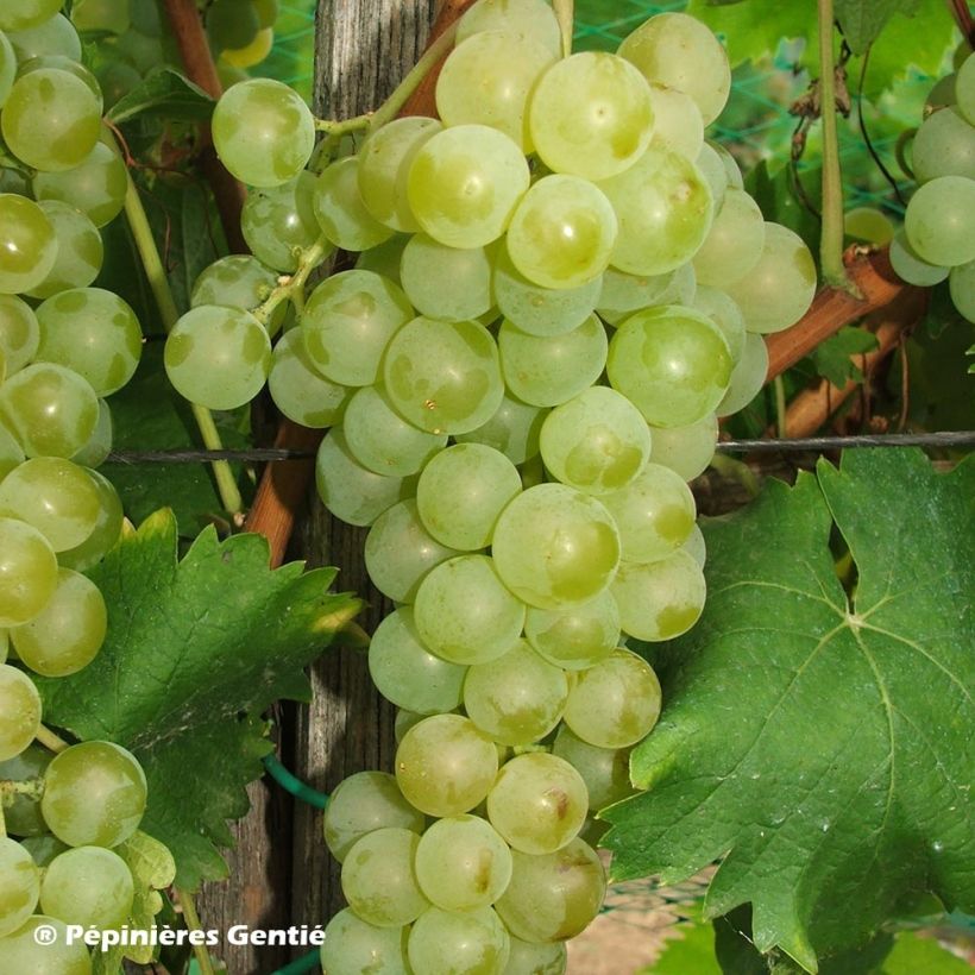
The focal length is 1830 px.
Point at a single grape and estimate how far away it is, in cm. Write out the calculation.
Location: (591, 115)
Edges: (564, 171), (620, 57)
Apparent size = √((620 - 564)² + (171 - 57)²) = 127 px
Physical size ≈ 1.7 cm
Distance from the camera = focal length × physical size / apparent size = 1830 × 1.7 / 127 = 24.5 cm
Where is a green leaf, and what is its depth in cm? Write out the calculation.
Location: (197, 674)
Edges: (180, 885), (230, 539)
Apparent size = √((230 - 180)² + (885 - 539)²) = 350 px
Physical size ≈ 5.6 cm
Distance from the camera = focal length × physical size / apparent size = 1830 × 5.6 / 350 = 29.3 cm
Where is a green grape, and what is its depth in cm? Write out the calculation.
Location: (659, 212)
Edges: (647, 274), (670, 151)
Apparent size = √((670 - 647)² + (274 - 151)²) = 125 px
Physical size ≈ 1.7 cm
Distance from the camera = focal length × physical size / apparent size = 1830 × 1.7 / 125 = 24.9 cm
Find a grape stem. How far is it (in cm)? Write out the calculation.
Location: (168, 322)
Edges: (127, 173), (239, 524)
Apparent size = √((239 - 127)² + (524 - 173)²) = 368 px
Physical size ≈ 6.2 cm
Distance from the camera = focal length × physical size / apparent size = 1830 × 6.2 / 368 = 30.8 cm
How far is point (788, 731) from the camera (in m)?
0.290
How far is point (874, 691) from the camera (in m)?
0.299
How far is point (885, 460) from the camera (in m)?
0.314
